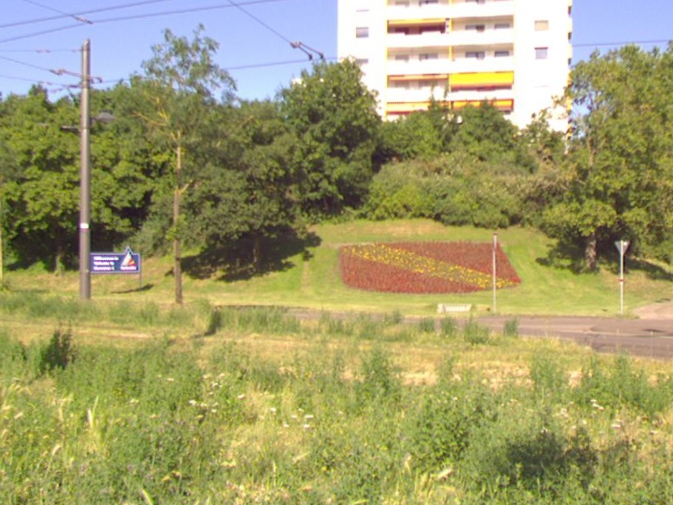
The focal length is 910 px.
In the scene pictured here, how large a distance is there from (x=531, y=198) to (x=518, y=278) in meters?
8.55

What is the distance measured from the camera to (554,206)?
52719mm

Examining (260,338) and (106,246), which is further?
(106,246)

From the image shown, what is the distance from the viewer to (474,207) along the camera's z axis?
53058 mm

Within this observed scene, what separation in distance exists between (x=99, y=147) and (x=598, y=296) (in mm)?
30854

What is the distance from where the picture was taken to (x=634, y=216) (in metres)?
44.1

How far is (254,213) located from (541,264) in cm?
1567

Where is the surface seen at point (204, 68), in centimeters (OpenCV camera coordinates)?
(-354, -484, 2487)

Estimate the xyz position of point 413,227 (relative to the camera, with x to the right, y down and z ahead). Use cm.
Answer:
(456, -142, 5337)

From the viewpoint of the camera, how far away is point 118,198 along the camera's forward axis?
55.0 meters

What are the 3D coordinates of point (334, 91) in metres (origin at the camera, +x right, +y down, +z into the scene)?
(-0.07, -9.00, 52.46)

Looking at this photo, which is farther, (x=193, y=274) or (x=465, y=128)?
(x=465, y=128)

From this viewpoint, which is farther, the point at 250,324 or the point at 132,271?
the point at 132,271

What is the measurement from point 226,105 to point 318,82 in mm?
29482

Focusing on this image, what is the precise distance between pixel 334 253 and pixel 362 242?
7.02 feet

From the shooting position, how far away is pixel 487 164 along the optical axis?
194 ft

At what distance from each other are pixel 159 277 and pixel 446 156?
63.0ft

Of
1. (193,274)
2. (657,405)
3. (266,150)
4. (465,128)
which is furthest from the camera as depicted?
(465,128)

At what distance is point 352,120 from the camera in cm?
5205

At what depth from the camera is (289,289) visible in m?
45.2

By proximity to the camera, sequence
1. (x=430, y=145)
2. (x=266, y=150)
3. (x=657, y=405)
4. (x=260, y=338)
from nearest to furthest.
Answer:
(x=657, y=405) → (x=260, y=338) → (x=266, y=150) → (x=430, y=145)

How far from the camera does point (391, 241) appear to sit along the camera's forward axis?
51.4 m

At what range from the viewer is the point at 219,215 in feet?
141
